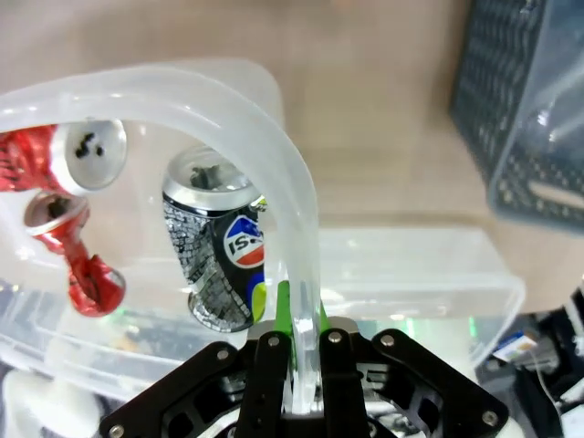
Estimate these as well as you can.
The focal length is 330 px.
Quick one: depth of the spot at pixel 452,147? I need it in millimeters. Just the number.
295
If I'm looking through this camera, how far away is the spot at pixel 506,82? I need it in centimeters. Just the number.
16.2
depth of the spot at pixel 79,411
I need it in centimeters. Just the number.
50.0
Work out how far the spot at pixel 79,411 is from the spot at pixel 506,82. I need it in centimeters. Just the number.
80.5
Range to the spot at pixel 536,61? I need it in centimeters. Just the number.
12.9
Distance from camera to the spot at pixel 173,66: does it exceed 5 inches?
Yep.
